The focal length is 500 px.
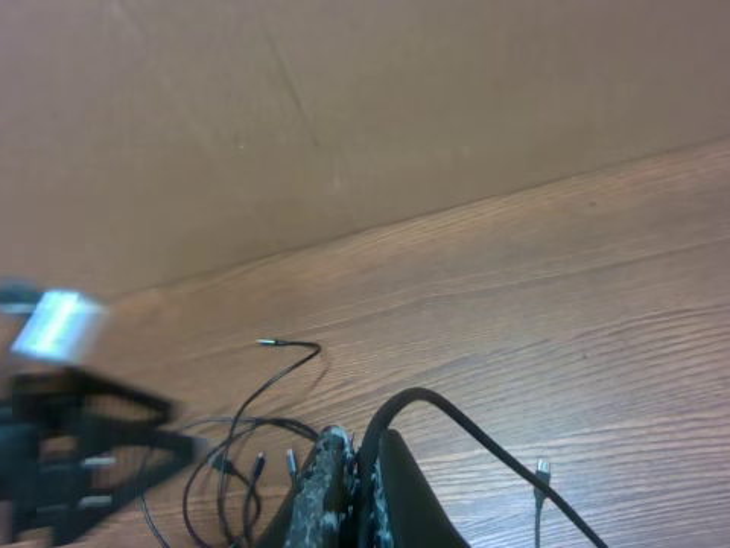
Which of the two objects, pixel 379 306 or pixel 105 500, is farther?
pixel 379 306

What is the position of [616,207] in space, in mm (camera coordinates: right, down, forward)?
(362, -95, 699)

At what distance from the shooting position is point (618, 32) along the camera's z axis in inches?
22.72

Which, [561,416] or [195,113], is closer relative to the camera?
[561,416]

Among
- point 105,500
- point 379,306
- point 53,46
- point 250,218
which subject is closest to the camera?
point 105,500

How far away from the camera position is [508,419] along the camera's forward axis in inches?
22.98

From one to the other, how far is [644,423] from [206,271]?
2.286 feet

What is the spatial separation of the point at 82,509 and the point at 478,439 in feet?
1.371

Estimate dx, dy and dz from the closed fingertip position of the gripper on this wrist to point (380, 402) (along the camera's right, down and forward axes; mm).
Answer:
(20, 133, 548)

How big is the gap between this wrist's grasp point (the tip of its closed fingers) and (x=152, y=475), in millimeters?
248

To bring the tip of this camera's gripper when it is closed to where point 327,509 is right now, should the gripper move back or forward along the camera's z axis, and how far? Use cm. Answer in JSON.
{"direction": "back", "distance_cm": 3.2}

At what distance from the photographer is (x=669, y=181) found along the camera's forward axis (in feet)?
2.285

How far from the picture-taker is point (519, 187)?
0.768 m

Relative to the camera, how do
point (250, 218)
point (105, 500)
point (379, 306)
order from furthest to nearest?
point (250, 218) > point (379, 306) > point (105, 500)

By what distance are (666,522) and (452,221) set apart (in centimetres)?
47.0

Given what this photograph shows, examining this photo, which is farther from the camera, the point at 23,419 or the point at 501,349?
the point at 501,349

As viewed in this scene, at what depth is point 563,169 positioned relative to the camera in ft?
2.445

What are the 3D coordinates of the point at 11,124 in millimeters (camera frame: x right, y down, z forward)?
(-441, -187, 615)

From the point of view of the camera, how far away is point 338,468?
0.244ft

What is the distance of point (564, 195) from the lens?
73.7 cm

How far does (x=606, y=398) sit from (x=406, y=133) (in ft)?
1.366

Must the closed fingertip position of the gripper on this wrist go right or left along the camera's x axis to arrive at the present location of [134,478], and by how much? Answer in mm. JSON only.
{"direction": "left", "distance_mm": 133}

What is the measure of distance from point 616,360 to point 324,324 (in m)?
0.393

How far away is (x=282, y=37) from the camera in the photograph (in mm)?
555

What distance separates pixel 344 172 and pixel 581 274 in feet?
1.180

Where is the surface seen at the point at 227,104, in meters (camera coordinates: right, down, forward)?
(-0.172, -0.212, 0.617)

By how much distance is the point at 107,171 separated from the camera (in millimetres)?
684
